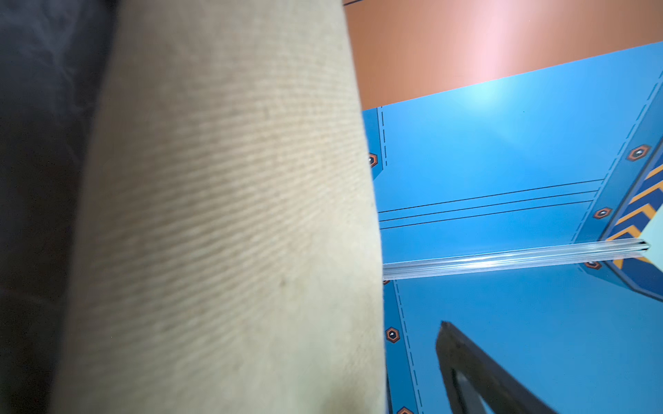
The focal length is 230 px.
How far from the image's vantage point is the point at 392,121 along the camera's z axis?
0.597 meters

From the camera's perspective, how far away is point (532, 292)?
2.491 ft

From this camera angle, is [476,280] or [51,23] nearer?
[51,23]

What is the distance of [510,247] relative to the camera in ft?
2.734

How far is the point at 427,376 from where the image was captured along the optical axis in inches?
25.69

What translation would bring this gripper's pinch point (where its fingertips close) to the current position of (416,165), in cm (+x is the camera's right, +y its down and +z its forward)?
(26.4, -15.1, 57.1)

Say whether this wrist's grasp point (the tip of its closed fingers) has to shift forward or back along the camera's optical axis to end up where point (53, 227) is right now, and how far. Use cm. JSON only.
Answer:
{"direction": "back", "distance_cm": 2.8}

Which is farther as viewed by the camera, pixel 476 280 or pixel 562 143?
pixel 476 280

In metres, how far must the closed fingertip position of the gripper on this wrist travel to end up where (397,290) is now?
0.854

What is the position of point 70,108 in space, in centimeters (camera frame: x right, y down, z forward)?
(-8.3, -2.8, 7.6)

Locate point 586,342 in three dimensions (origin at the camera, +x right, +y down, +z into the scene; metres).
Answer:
(0.714, 0.356, 0.634)

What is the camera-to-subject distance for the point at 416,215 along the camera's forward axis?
773mm

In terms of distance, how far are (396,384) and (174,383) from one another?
0.778 meters

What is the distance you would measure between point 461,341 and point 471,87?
0.626m

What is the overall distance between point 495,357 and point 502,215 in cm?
39.4

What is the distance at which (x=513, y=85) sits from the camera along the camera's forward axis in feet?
1.767

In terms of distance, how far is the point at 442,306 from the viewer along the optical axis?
78.7 cm

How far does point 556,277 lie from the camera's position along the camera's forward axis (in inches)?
30.64

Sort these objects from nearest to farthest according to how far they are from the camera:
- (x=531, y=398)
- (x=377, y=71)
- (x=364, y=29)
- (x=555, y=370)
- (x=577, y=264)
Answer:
(x=531, y=398) < (x=364, y=29) < (x=377, y=71) < (x=555, y=370) < (x=577, y=264)

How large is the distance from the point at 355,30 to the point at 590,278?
1018mm

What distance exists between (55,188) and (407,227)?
82.9 centimetres

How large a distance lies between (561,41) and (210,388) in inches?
29.78

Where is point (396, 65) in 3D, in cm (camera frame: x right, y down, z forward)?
(16.0, -28.8, 52.1)

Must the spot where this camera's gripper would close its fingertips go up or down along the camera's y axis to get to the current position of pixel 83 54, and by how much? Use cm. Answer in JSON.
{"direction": "up", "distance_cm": 9.9}

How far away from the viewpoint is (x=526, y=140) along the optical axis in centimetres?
61.0

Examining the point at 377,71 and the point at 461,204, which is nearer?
the point at 377,71

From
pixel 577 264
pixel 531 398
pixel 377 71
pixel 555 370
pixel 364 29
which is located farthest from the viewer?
pixel 577 264
